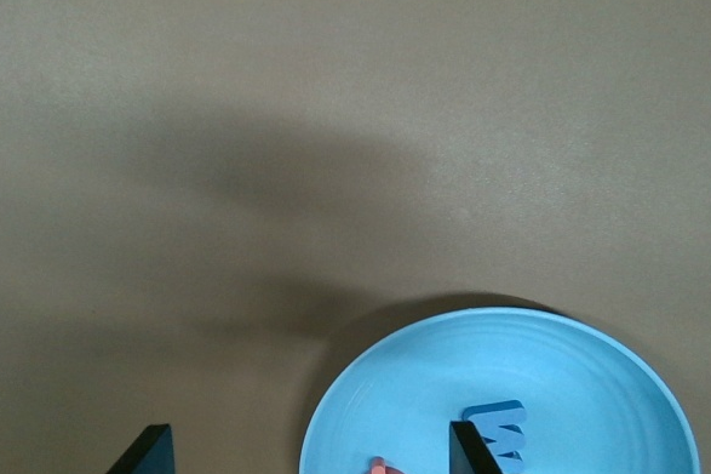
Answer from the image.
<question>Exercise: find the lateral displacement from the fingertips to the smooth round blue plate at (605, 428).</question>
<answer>Right by 14.9 cm</answer>
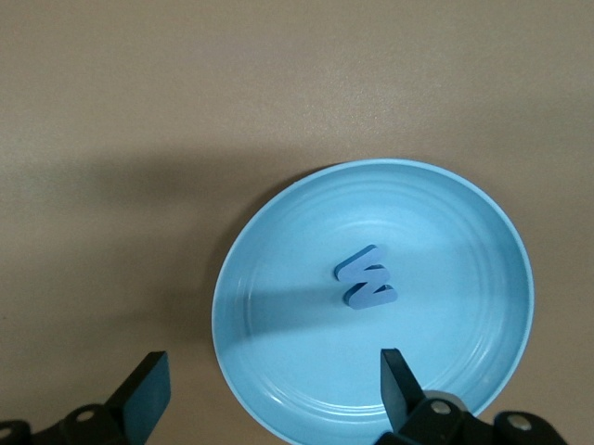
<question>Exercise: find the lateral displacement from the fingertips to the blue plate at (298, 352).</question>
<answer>Right by 1.1 cm</answer>
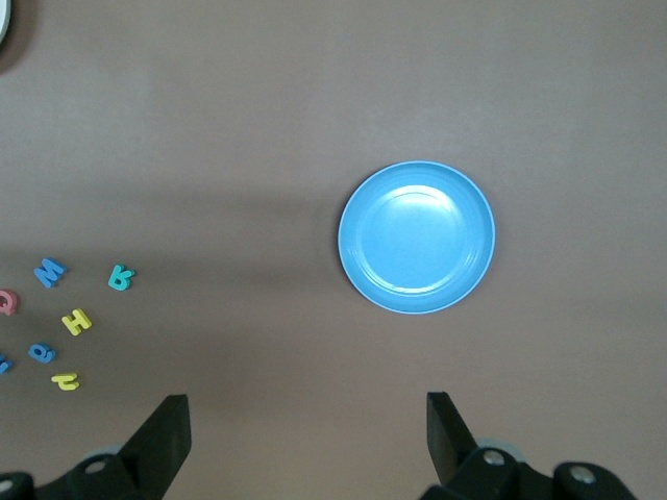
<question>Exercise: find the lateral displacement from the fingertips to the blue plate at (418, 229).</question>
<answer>Right by 12.2 cm</answer>
